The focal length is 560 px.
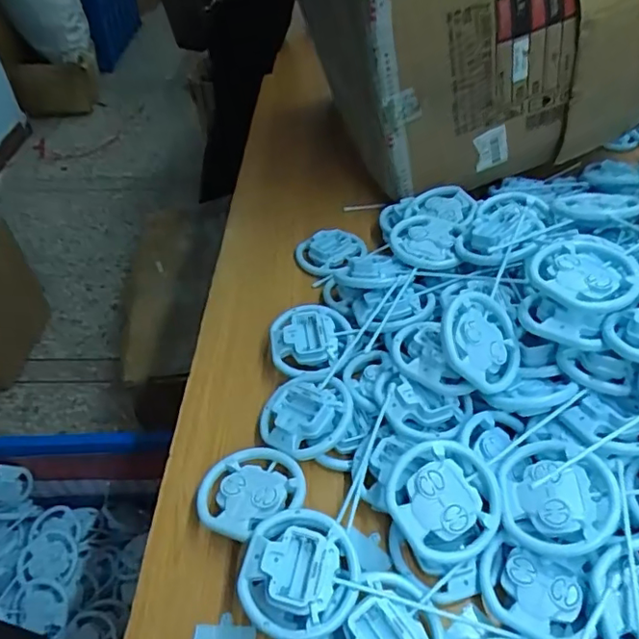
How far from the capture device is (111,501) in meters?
1.146

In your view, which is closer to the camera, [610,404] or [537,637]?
[537,637]

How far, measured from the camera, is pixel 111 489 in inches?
44.54

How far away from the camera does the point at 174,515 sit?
56.2cm

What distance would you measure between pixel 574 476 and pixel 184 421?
418 millimetres

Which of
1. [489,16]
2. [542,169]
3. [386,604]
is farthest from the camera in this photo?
[542,169]

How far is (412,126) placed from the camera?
83.9 cm

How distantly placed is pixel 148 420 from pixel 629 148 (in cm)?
125.6

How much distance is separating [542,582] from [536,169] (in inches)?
28.70

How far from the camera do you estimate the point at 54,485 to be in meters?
1.134

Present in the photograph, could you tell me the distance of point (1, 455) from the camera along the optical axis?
1.046 m

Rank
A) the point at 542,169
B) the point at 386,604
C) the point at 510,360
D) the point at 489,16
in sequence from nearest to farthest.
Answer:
the point at 386,604 → the point at 510,360 → the point at 489,16 → the point at 542,169

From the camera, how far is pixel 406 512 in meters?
0.512

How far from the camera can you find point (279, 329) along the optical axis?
2.262 ft

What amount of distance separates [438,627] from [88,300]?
6.130ft

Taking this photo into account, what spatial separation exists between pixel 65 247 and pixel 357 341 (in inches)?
76.44

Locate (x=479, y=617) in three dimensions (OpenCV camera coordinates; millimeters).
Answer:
(143, 265, 495)

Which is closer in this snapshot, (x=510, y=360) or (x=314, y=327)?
(x=510, y=360)

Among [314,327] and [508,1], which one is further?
[508,1]

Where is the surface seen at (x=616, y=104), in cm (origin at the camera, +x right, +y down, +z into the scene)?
(48.7, -35.3, 91.1)

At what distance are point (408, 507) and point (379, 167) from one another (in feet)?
2.051

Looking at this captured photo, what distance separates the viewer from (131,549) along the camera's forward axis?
3.492ft

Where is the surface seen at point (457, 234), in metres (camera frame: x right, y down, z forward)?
(0.186, -0.115, 0.751)
